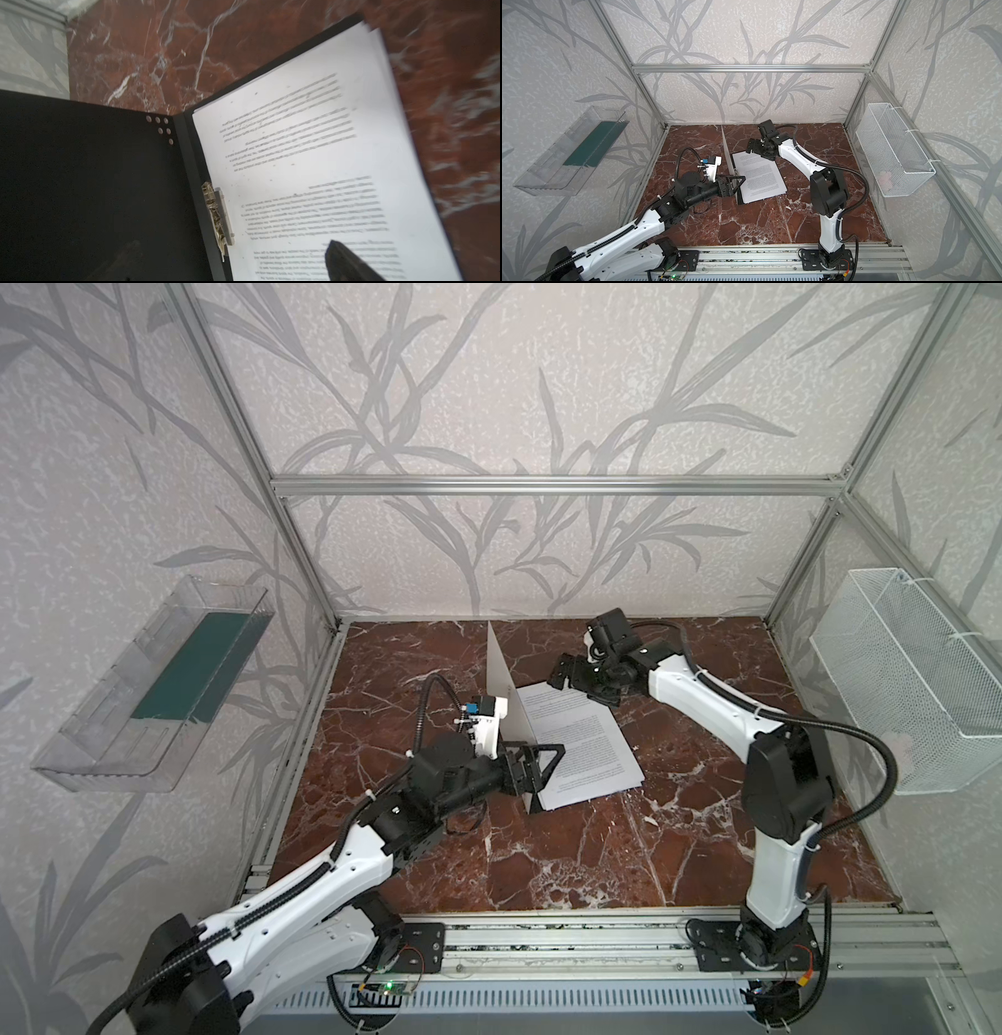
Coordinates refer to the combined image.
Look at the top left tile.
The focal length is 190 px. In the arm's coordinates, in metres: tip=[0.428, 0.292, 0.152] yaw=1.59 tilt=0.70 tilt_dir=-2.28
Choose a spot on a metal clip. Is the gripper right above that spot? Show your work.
Metal clip: at (217, 217)
Spot straight below the gripper: (294, 187)
Error right in the picture ≈ -0.105 m
Error up in the picture ≈ -0.052 m
Picture right, in the arm's axes = (cos(yaw), sin(yaw)) = (cos(1.59), sin(1.59)) = (-0.019, 1.000)
Picture up, in the arm's axes = (-sin(yaw), cos(yaw)) = (-1.000, -0.019)
Move = error right × picture right + error up × picture up = -0.105 × (-0.019, 1.000) + (-0.052) × (-1.000, -0.019) = (0.054, -0.104) m
New position = tip + move = (0.428, 0.292) + (0.054, -0.104) = (0.482, 0.188) m
Length of the move = √(0.054² + (-0.104)²) = 0.117 m
Lined up (within 0.02 m)? 0.117 ≥ 0.02, so no
